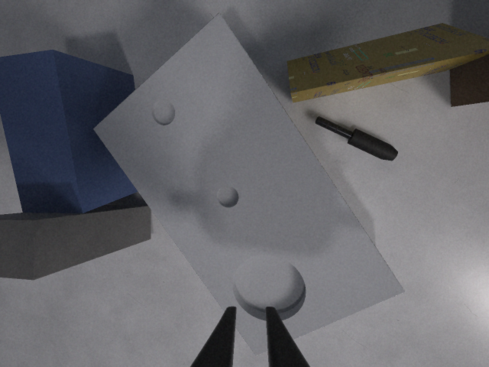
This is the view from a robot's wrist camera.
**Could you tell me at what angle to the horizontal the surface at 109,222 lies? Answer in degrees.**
90

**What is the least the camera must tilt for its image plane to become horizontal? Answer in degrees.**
16

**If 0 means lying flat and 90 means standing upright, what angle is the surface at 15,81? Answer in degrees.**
0

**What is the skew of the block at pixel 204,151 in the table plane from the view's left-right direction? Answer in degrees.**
55

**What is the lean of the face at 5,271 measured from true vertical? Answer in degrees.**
78

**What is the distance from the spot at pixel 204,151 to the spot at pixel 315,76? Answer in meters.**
0.08

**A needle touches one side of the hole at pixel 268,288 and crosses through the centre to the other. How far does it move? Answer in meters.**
0.05

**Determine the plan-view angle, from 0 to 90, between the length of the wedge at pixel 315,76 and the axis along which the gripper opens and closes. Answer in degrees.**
9

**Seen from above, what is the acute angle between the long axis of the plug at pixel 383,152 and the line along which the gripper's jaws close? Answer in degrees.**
26

